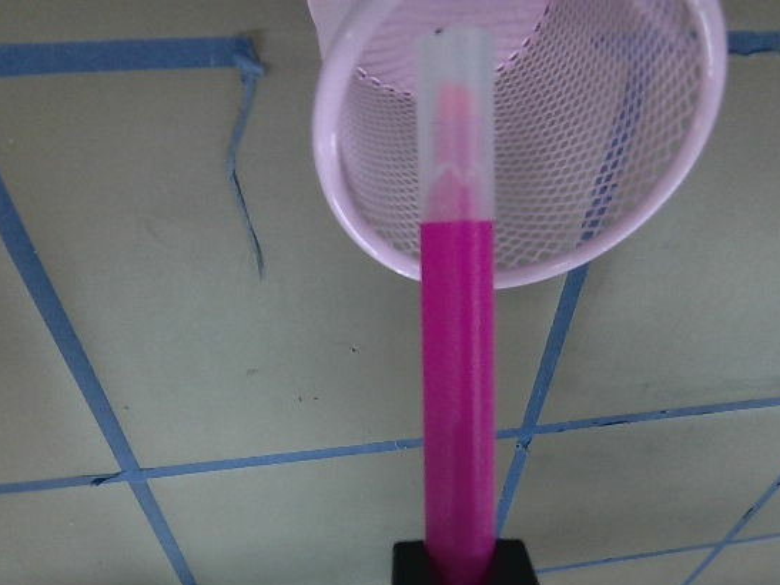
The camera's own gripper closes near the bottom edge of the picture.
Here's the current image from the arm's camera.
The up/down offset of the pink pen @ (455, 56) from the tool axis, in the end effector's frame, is 5 inches up.
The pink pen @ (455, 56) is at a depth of 5 inches.
